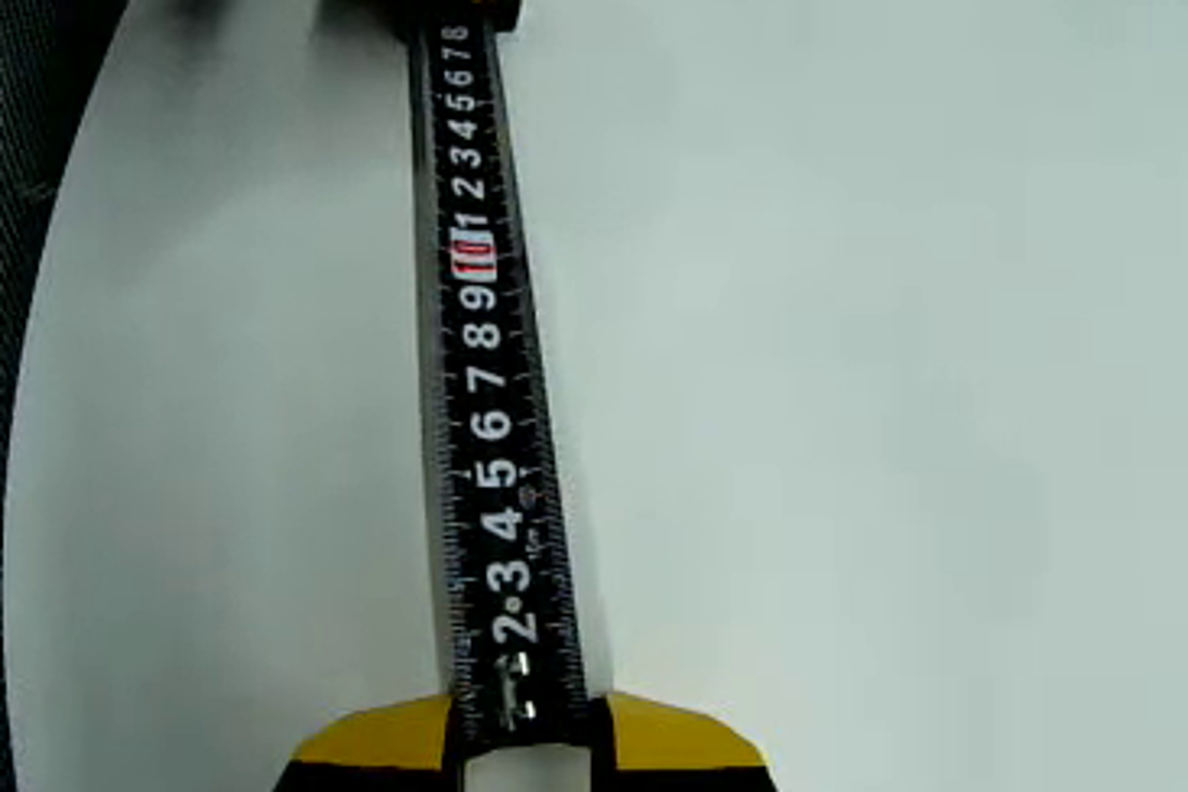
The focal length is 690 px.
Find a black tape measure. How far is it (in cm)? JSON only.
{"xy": [517, 686], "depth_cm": 10.7}
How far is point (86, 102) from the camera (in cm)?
21.5
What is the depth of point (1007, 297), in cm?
15.6
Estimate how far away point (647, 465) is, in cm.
14.4
